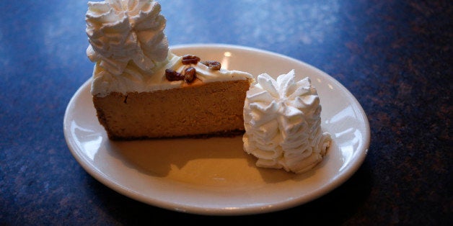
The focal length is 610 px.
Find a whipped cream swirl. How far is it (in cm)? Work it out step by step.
Location: (284, 124)
Edges: (268, 75), (298, 173)
Span in the image = √((298 − 268)² + (173 − 75)²) = 102 px
Real span ≈ 7.8 cm
Depth = focal length × real span ÷ span in the image = 610 × 7.8 ÷ 102 = 46.6 cm
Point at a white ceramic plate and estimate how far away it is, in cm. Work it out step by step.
Location: (219, 157)
Edges: (78, 161), (368, 137)
Span in the image = √((368 − 78)² + (161 − 137)²) = 291 px
Real span ≈ 23.3 cm
Depth = focal length × real span ÷ span in the image = 610 × 23.3 ÷ 291 = 48.8 cm
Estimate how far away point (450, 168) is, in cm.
46.9
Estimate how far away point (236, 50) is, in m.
0.587
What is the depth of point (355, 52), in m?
0.622
